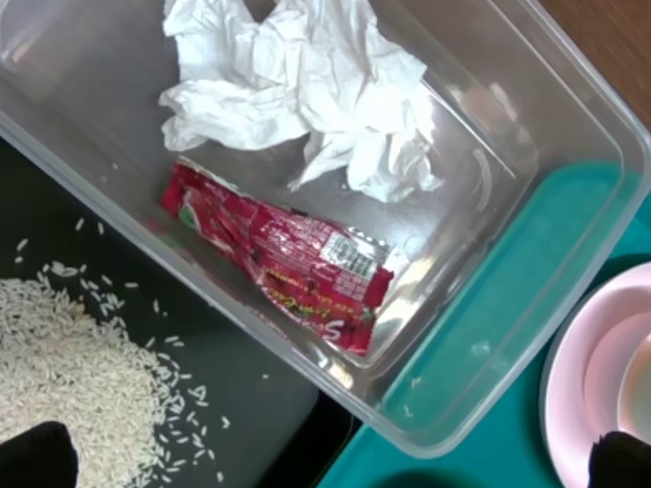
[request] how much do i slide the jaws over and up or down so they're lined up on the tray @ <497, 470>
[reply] Right 10.7 cm, then down 20.9 cm.
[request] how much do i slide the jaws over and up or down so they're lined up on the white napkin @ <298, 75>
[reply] Left 1.8 cm, then up 3.9 cm.
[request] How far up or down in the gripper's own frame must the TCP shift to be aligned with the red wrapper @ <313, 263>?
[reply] Down 6.2 cm.
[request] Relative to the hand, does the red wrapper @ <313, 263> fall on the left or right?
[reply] Left.
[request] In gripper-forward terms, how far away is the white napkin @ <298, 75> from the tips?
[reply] 20.5 cm.
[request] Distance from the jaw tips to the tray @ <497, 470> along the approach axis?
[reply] 19.0 cm.
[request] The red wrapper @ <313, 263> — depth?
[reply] 30.6 cm.
